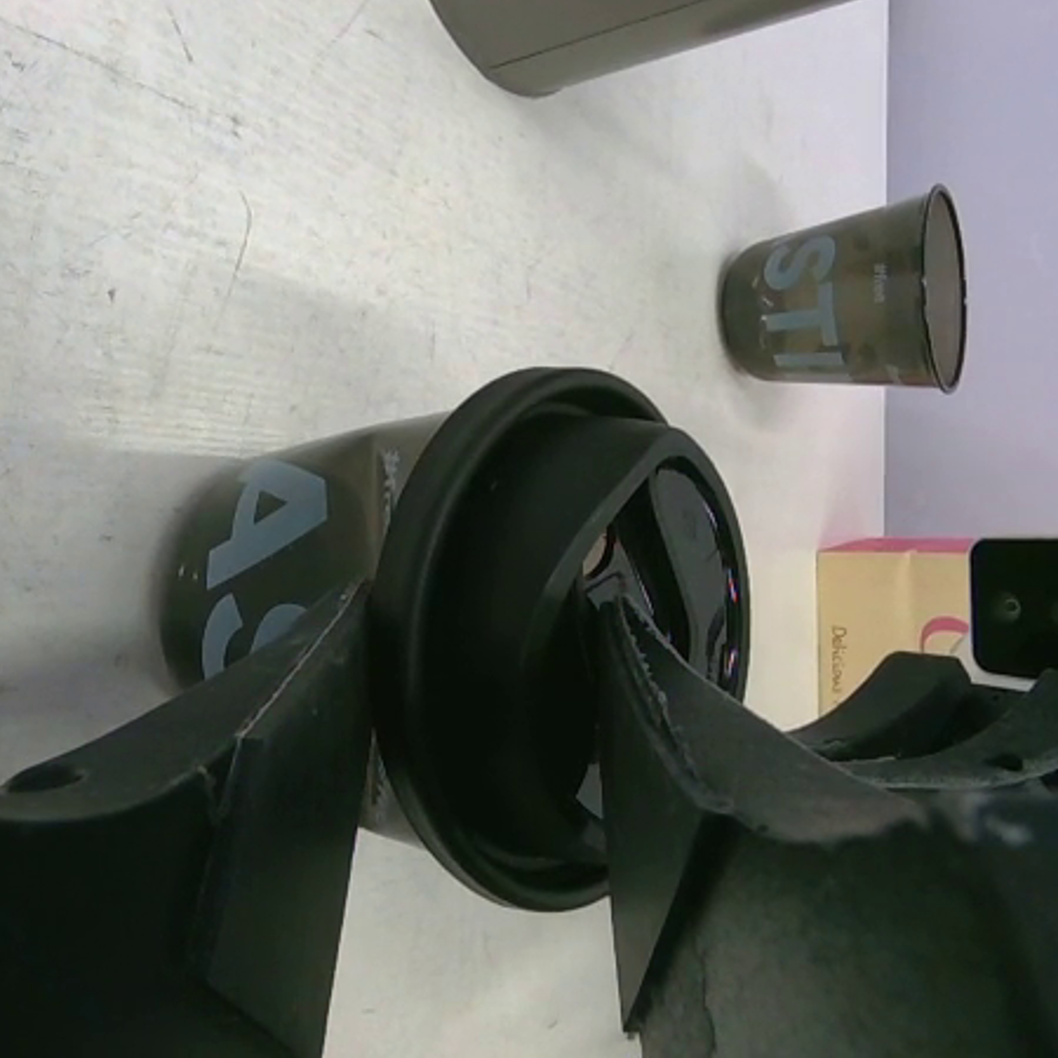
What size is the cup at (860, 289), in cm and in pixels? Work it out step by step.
True size ~ 11.5 cm
Opposite edges: (722, 289), (965, 289)
Size in pixels = 965 - 722 = 243 px
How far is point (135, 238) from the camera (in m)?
0.192
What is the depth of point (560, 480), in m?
0.139
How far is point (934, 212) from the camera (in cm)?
39.3
